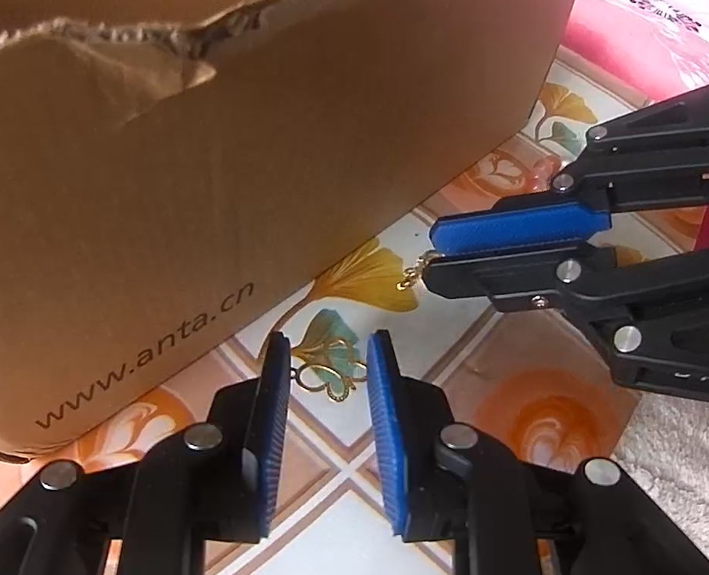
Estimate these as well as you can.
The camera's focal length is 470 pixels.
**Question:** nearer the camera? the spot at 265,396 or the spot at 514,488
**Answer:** the spot at 514,488

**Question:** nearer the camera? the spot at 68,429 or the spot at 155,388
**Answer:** the spot at 68,429

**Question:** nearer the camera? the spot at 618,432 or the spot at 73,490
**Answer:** the spot at 73,490

